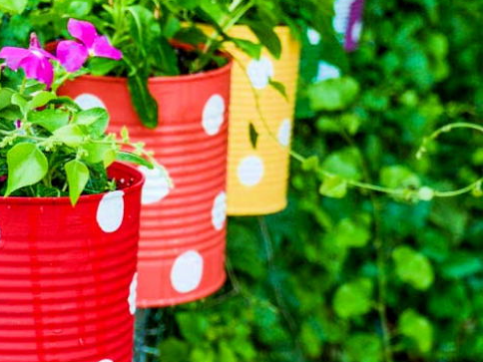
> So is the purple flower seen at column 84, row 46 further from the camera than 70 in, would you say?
nope
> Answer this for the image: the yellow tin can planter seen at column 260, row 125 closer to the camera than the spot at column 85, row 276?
nope
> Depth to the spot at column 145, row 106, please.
122.3 cm
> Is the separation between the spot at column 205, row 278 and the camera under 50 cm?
nope
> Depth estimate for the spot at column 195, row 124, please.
126.1 cm
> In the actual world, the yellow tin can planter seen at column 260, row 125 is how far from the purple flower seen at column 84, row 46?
38.7 cm
